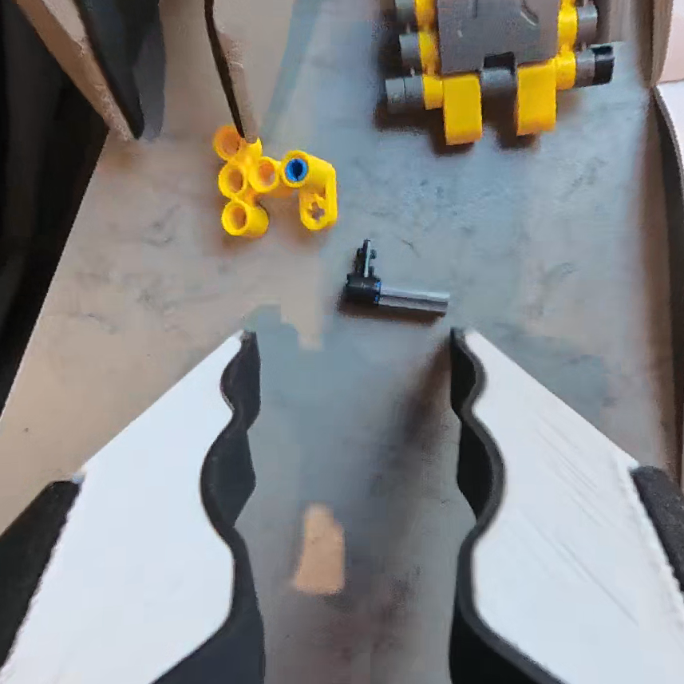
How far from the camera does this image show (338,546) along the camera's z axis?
0.518 feet

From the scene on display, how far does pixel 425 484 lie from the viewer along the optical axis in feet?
0.51

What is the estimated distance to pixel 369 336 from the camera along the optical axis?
0.513 feet

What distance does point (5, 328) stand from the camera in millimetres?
249

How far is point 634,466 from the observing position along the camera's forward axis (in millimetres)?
94

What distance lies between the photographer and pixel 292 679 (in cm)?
15.9

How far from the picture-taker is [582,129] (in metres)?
0.15

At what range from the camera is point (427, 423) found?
0.16 metres
